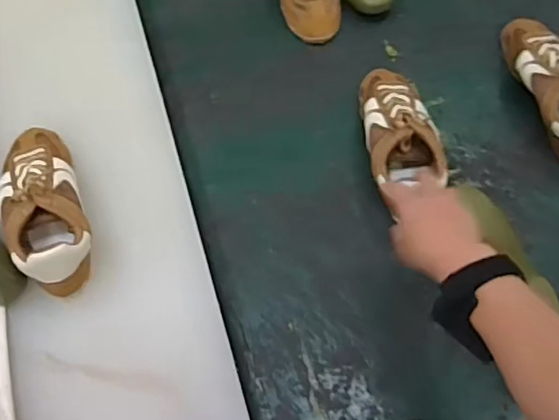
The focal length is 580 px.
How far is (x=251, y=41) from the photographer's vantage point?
2.831 feet

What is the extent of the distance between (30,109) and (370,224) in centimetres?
46.3

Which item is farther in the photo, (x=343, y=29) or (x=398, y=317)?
(x=343, y=29)

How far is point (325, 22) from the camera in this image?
2.822 ft

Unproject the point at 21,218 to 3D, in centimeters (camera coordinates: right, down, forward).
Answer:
(-28.0, 1.0, 61.6)

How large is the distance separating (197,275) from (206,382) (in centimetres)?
12.2

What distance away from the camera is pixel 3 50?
2.650ft

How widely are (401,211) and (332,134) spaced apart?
10.05 inches

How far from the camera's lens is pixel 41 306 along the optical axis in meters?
0.62

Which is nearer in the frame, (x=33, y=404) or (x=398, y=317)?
(x=33, y=404)

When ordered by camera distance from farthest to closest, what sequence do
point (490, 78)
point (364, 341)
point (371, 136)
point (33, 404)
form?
point (490, 78) → point (371, 136) → point (364, 341) → point (33, 404)

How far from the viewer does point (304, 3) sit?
85.8 cm

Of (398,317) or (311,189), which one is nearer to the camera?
(398,317)

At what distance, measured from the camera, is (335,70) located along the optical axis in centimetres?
83.8

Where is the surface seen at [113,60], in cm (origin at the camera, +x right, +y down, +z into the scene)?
(-22.6, -20.0, 80.3)

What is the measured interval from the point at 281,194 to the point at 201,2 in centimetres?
34.4

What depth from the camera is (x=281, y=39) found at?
33.98 inches

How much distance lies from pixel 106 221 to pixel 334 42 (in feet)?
1.37

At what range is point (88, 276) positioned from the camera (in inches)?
25.39

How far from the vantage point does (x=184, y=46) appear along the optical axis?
2.805ft

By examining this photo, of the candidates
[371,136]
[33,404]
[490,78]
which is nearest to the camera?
[33,404]

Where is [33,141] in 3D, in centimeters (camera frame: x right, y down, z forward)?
(-29.8, -8.0, 69.8)

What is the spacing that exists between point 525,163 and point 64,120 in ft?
1.96
